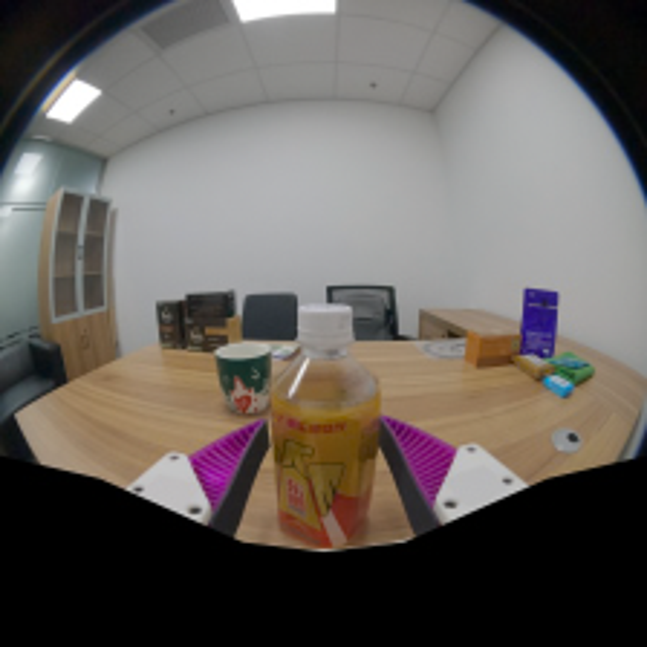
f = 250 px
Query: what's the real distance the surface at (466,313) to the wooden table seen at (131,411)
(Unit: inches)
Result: around 65.6 in
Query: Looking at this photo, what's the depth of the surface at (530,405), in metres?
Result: around 0.310 m
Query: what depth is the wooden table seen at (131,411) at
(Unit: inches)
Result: around 12.0 in
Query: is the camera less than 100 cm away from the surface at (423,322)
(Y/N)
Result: N
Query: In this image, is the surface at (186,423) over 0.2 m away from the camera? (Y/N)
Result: Y
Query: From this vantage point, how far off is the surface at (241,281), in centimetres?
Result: around 193.4 cm
